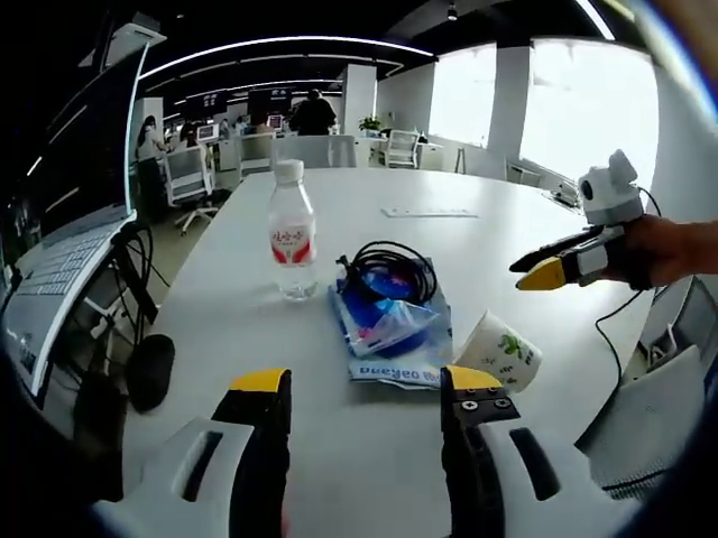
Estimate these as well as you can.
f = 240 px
I want the one farther from the camera, the point at 282,284 or the point at 549,133.
My answer is the point at 549,133.

Depth to the point at 194,218, please.
Maybe 228.7 centimetres.

With the point at 425,428 as zero, what's the depth of the point at 388,392?
It's 3.2 centimetres farther away.

Along the viewing direction, how far away is the point at 352,130?
About 513.2 centimetres.

i need the depth for the point at 337,425
Maybe 17.5 centimetres.

